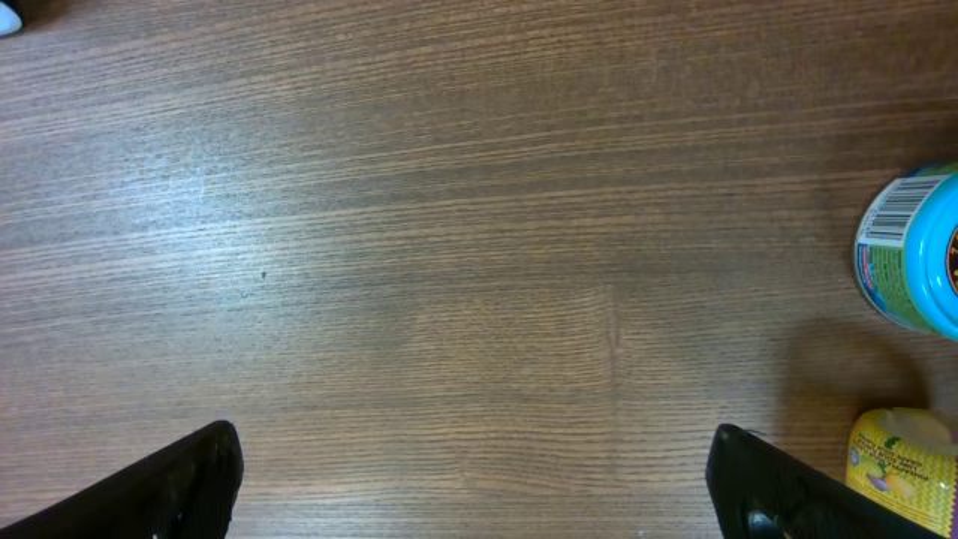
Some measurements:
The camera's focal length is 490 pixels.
If someone blew on the yellow container at (903, 449) from the side facing the middle of the photo, which way would it drift in the image, right or left? Return JSON.
Answer:
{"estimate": "right"}
If this photo were mirrored side-to-side, on which side of centre would the yellow container at (903, 449) be: right or left? Return JSON.
Answer:
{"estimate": "left"}
